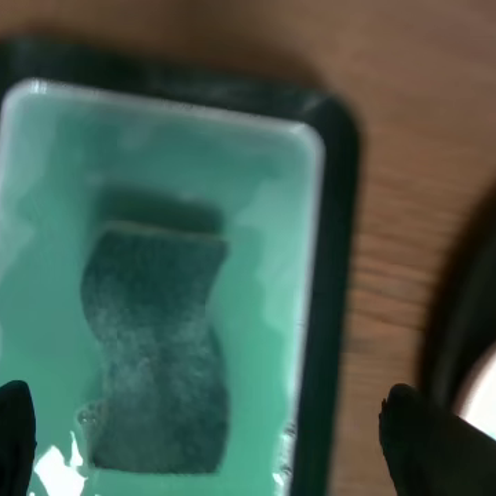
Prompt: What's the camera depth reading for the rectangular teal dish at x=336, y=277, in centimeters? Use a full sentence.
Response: The camera sees the rectangular teal dish at x=336, y=277 at a depth of 25.0 cm.

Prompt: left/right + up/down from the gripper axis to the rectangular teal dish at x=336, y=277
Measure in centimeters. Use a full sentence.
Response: The in-plane displacement from the gripper axis to the rectangular teal dish at x=336, y=277 amounts to 7.2 cm right and 5.2 cm down.

